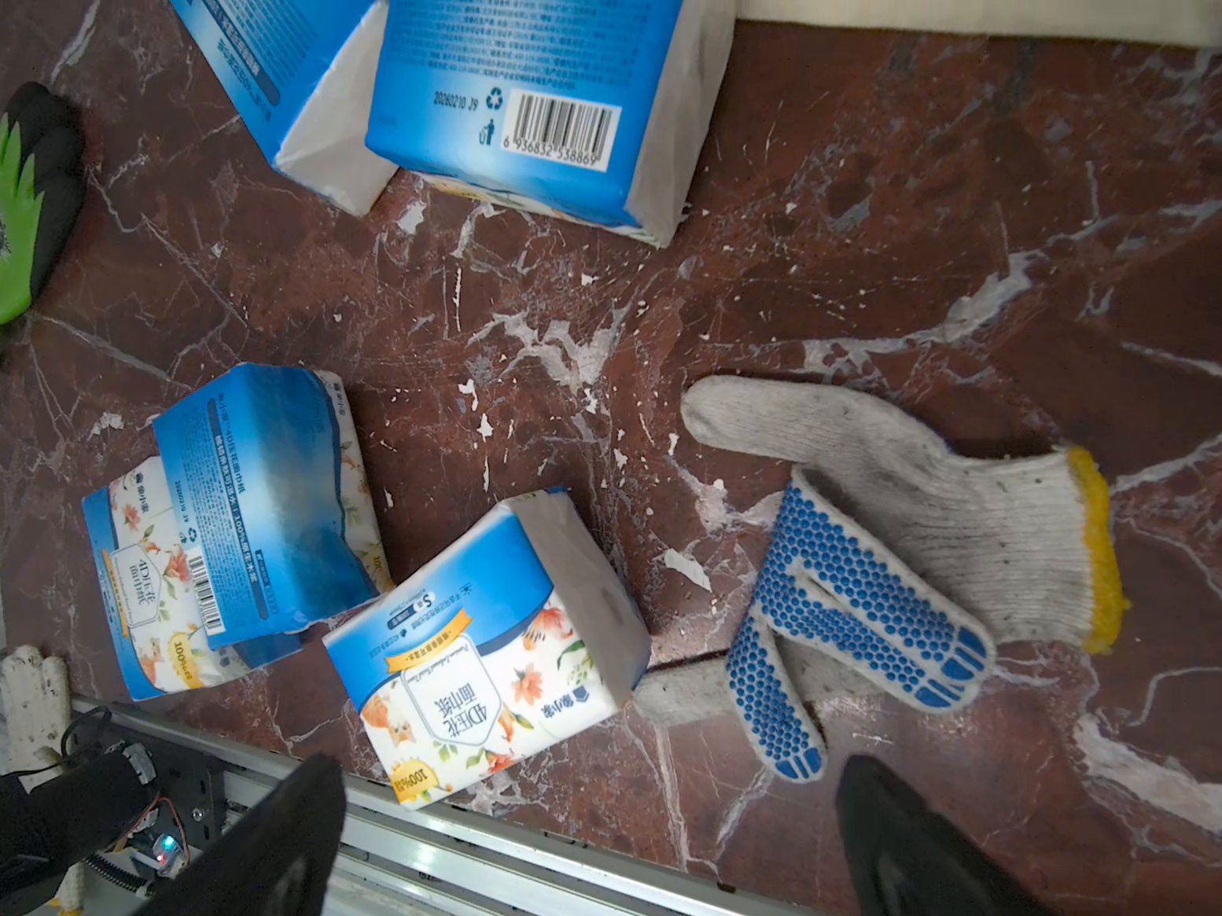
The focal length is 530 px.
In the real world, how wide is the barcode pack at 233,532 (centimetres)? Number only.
18.2
